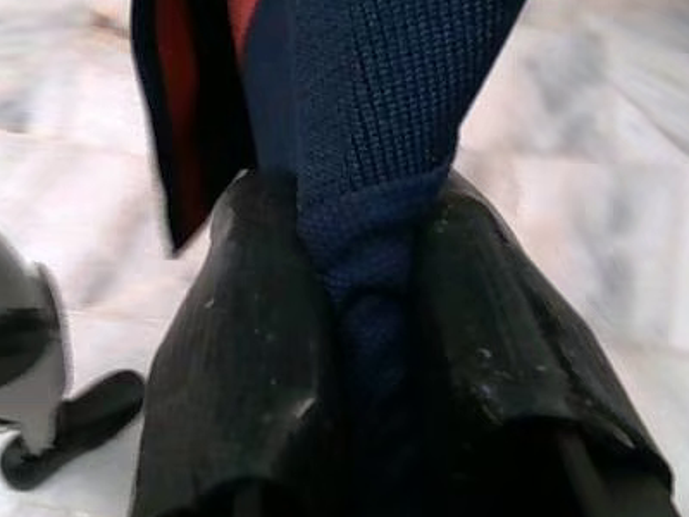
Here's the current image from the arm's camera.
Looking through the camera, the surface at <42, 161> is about 0.99 metres away.
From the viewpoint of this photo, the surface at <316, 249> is 0.07 metres away.
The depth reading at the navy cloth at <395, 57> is 0.06 metres.
